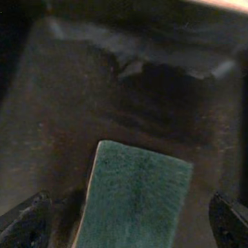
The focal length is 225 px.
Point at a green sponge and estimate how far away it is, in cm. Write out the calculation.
Pixel: (136, 196)
Opposite edges: (87, 193), (178, 214)
Span in pixels = sqrt((178 - 87)**2 + (214 - 193)**2) = 93 px
Actual span ~ 6.2 cm
Distance from the camera = focal length * actual span / span in pixels = 225 * 6.2 / 93 = 15.0 cm
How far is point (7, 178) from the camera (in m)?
0.142
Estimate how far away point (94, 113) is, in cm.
15.9
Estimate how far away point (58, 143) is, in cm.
15.1
